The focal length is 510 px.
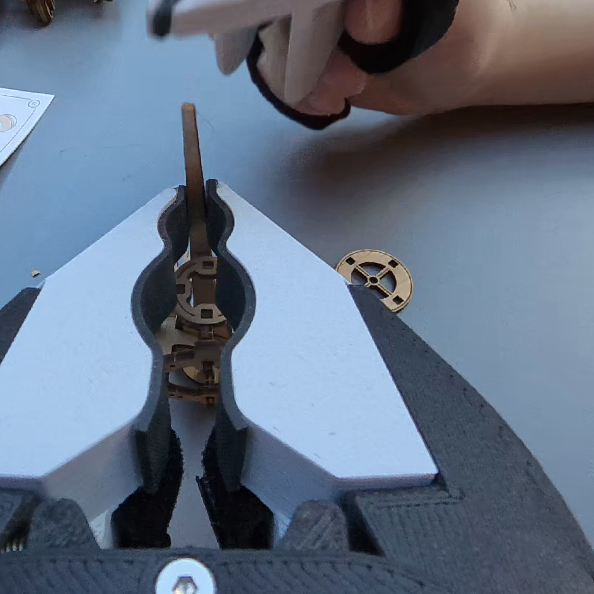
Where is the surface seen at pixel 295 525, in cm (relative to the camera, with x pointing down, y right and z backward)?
(2.6, -0.1, -6.3)

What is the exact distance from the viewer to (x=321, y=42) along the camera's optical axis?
13.5cm

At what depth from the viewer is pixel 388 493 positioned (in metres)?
0.070

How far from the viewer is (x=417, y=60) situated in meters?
0.213

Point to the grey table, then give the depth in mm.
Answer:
(546,287), 220 mm

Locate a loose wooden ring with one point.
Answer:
(374, 280)

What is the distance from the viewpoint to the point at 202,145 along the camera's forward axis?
24.2 centimetres

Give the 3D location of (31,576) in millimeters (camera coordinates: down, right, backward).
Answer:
(28, -27, -51)

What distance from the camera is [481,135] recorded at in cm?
26.1

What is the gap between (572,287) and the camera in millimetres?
221

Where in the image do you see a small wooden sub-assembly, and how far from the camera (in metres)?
(193, 320), 0.135 metres

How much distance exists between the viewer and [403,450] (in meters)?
0.074

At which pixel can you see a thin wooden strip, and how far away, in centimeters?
(190, 143), 13.0 centimeters

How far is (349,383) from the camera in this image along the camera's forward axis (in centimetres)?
8.1
